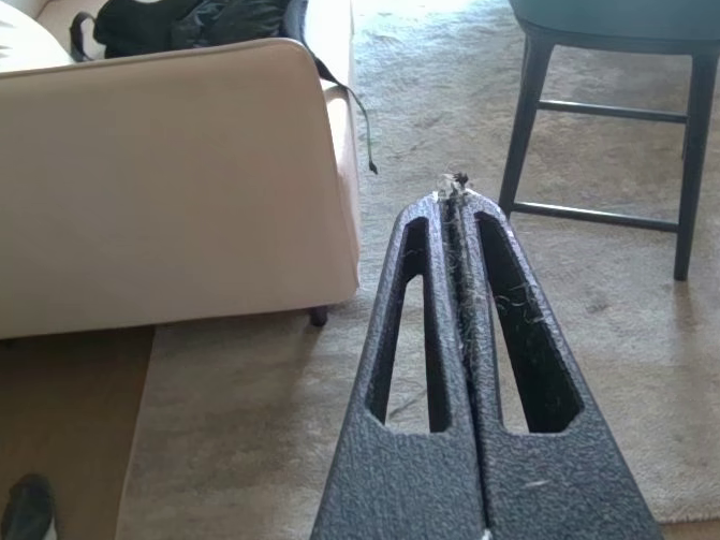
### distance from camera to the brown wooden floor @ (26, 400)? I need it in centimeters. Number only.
137

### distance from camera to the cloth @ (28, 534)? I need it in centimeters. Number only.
116

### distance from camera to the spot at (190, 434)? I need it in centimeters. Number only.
127

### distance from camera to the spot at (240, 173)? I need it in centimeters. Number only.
99

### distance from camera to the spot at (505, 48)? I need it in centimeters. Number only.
190

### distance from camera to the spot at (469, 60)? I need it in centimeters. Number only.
188

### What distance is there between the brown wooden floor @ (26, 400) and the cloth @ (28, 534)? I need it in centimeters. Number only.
29

